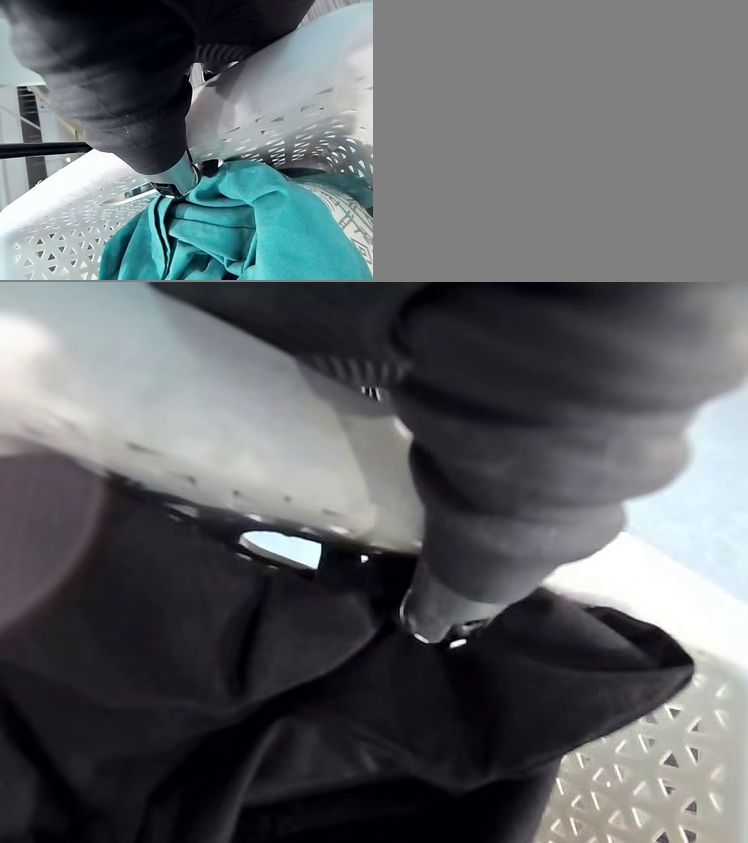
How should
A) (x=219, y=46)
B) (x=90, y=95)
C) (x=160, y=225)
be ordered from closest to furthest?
(x=90, y=95) < (x=219, y=46) < (x=160, y=225)

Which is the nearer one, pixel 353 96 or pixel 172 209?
pixel 353 96

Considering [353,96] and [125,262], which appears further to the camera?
[125,262]

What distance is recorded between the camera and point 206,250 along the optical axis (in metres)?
0.122

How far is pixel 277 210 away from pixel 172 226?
0.254 feet

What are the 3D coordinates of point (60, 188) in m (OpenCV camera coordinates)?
(-0.077, 0.027, 0.113)

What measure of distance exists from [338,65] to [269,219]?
7.7cm

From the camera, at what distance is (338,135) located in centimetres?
14.8

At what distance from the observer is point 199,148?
9.7cm

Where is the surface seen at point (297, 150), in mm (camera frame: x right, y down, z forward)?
(114, 5, 172)

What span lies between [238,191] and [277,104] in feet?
0.191

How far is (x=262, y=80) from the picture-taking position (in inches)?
3.09

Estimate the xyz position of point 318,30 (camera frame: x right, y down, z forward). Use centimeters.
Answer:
(5.4, -4.5, 6.8)

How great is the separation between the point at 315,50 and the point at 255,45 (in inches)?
0.91

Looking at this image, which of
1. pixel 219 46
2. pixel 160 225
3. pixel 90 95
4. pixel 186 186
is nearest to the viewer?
pixel 90 95

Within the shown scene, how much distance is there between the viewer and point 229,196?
12.0cm

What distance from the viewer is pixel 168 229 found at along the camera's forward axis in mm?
136

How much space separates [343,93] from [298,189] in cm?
5.3

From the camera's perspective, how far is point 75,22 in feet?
0.122

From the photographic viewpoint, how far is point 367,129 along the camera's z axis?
12.0 cm

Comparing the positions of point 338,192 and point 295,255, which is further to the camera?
point 338,192

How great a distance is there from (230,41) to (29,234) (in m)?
0.246

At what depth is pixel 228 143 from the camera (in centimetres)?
10.5
